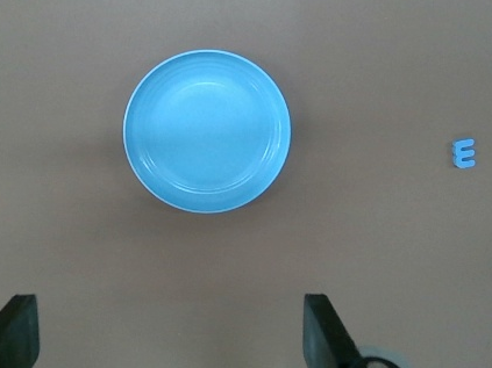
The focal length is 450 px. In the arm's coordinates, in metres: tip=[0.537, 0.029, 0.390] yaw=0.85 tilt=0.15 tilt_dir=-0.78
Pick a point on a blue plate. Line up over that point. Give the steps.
Blue plate: at (208, 116)
Spot straight below the gripper: (193, 109)
Offset right in the picture ≈ 0.019 m
Offset up in the picture ≈ -0.009 m
Picture right, in the arm's axes = (cos(yaw), sin(yaw)) = (cos(0.85), sin(0.85)) = (0.660, 0.751)
Picture up, in the arm's axes = (-sin(yaw), cos(yaw)) = (-0.751, 0.660)
Move = offset right × picture right + offset up × picture up = 0.019 × (0.660, 0.751) + (-0.009) × (-0.751, 0.660) = (0.019, 0.008) m
New position = tip + move = (0.537, 0.029) + (0.019, 0.008) = (0.556, 0.037) m
Length of the move = √(0.019² + 0.008²) = 0.021 m
Lined up already (within 0.02 m)? 0.021 ≥ 0.02, so no
